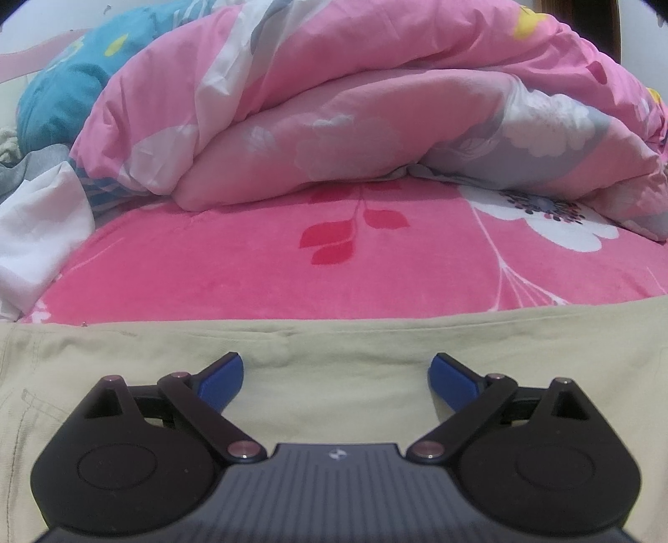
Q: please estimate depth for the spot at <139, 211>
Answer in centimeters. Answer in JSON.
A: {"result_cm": 33}
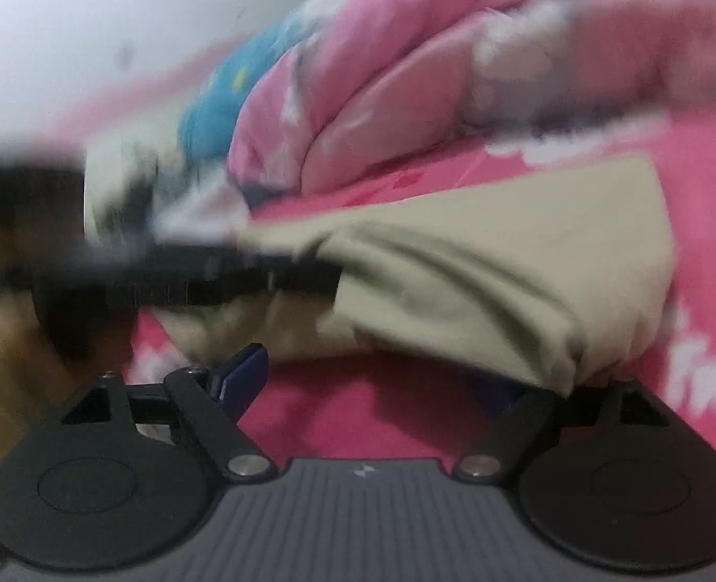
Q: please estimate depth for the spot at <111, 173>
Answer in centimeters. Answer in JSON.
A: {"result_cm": 112}
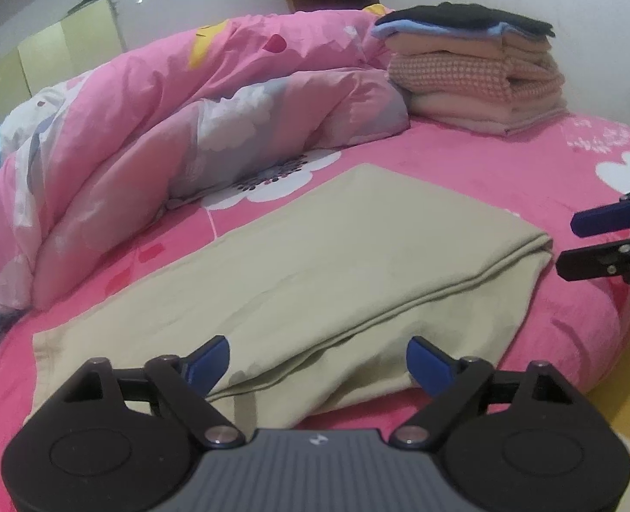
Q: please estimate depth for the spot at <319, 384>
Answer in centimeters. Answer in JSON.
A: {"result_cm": 15}
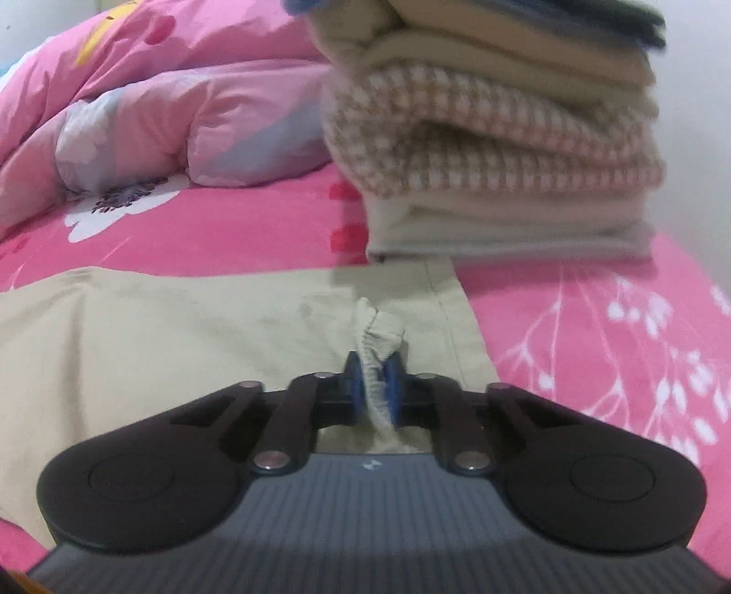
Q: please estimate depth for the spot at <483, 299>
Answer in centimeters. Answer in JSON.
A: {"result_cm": 22}
